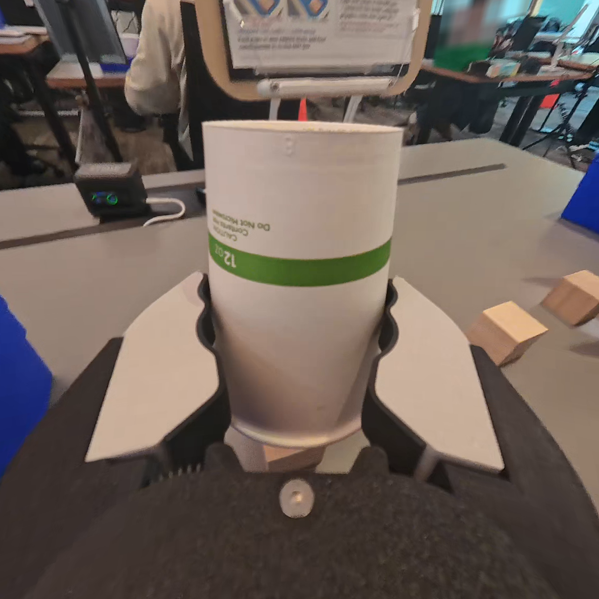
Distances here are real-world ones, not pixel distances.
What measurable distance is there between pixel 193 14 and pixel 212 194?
3.721ft

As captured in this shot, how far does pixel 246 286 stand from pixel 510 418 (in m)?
0.076

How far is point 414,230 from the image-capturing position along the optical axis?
439 millimetres

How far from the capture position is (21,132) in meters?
2.680

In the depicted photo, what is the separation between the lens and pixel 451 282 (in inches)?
14.04

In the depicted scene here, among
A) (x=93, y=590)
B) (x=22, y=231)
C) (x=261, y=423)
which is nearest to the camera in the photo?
(x=93, y=590)

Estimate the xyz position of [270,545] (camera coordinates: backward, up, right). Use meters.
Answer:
(-0.044, -0.037, -0.004)

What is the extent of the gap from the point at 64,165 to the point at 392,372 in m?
2.992

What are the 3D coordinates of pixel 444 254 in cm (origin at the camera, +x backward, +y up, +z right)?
(-39.7, 6.1, 19.8)

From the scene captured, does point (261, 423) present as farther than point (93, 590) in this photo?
Yes

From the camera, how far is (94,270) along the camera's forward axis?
339 mm

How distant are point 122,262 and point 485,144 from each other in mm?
885

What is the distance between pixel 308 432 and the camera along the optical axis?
114 mm

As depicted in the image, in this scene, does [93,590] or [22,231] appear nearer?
[93,590]

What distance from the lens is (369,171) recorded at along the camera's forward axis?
0.079 metres

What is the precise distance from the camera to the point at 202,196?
0.466 meters

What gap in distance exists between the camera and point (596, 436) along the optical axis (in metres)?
0.231

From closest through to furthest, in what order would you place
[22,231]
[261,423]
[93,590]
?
1. [93,590]
2. [261,423]
3. [22,231]

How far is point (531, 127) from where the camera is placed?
3.637m

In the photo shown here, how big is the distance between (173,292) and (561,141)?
460.5cm

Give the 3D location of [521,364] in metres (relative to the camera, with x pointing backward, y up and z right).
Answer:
(-0.276, -0.061, 0.210)

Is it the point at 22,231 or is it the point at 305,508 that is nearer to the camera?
the point at 305,508

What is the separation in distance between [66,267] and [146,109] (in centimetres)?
102.4
